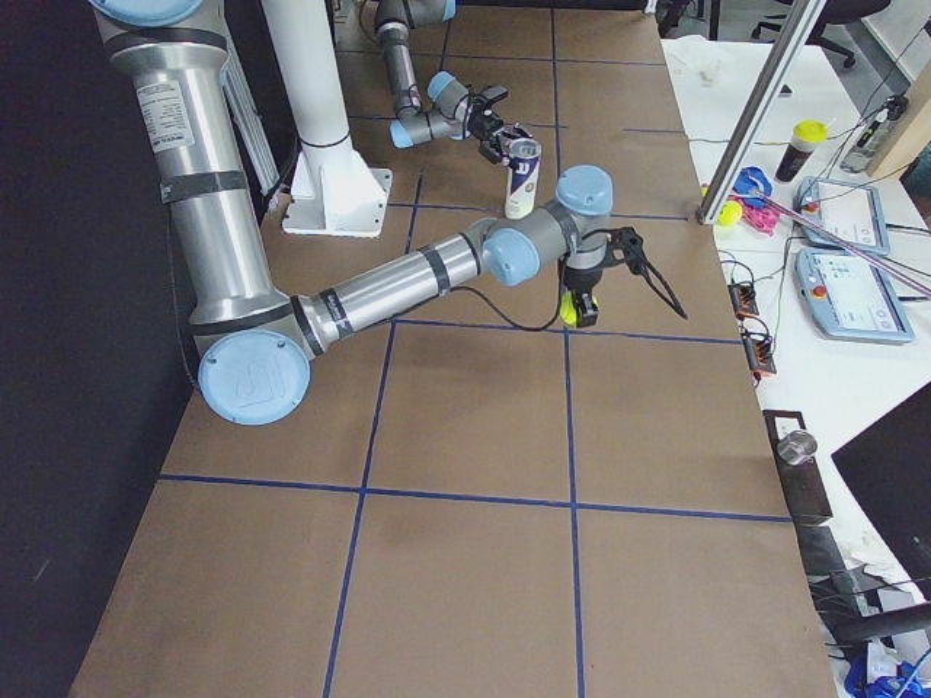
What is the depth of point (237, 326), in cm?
58.9
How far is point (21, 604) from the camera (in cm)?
84.2
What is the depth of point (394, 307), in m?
0.80
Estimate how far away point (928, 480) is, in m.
0.81
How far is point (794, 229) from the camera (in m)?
1.57
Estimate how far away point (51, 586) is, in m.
0.91
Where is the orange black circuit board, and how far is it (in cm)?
(742, 294), 137.9 cm
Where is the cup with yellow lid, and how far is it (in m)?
(806, 134), 1.561 m
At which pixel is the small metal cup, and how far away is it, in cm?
(797, 447), 108.5 cm
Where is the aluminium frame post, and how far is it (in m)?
(796, 23), 1.021 m
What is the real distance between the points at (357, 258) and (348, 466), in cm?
55.6
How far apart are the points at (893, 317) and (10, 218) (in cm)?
182.6
